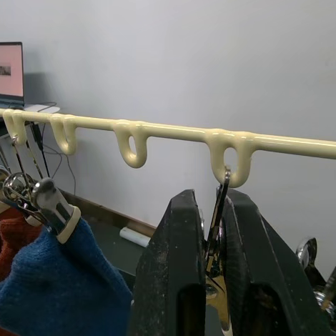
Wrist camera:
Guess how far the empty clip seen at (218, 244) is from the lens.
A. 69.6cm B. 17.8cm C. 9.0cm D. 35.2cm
C
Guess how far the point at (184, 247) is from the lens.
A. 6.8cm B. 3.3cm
A
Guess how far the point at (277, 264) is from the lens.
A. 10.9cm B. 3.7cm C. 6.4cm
C
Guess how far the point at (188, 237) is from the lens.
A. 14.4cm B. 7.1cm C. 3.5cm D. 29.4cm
B
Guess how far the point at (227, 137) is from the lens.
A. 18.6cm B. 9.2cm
B
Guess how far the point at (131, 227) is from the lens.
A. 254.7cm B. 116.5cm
B
